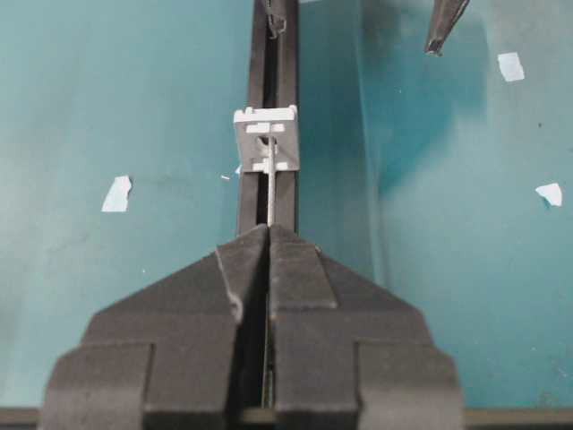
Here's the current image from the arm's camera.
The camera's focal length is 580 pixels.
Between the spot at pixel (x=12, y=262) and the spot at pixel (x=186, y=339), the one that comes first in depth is the spot at pixel (x=186, y=339).
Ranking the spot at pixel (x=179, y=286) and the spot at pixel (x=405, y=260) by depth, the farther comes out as the spot at pixel (x=405, y=260).
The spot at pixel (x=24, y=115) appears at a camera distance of 274 millimeters.
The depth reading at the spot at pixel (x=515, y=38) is 281 millimeters.
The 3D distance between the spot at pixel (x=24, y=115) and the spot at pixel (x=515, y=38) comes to 238 millimeters.
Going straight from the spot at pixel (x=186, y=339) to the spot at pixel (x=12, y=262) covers 182 millimeters.
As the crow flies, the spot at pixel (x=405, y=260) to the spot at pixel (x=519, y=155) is 72 millimeters.
